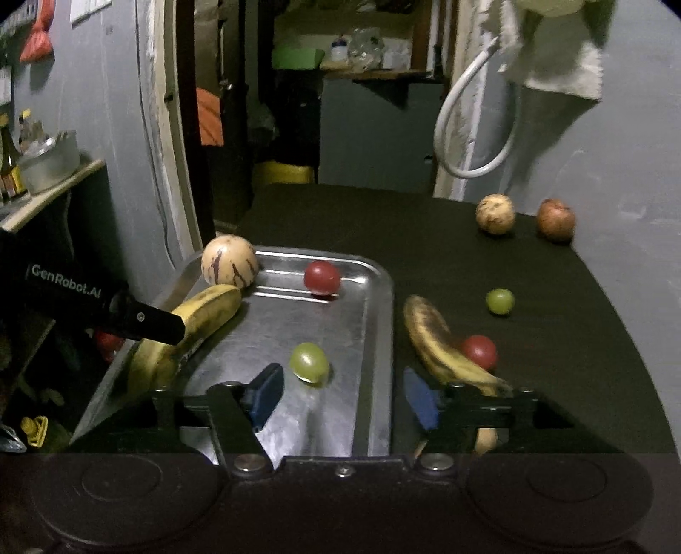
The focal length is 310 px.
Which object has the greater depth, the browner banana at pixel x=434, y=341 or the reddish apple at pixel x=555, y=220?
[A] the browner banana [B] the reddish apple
[B]
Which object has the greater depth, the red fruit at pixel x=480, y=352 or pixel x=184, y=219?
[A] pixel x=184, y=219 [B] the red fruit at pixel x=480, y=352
[A]
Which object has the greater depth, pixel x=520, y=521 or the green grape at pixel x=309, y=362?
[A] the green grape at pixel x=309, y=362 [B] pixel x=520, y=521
[A]
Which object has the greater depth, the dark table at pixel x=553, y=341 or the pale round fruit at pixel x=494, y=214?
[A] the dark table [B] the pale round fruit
[B]
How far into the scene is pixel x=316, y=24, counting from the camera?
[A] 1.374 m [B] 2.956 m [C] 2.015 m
[A]
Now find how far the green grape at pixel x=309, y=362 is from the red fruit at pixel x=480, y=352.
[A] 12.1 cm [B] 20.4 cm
[A]
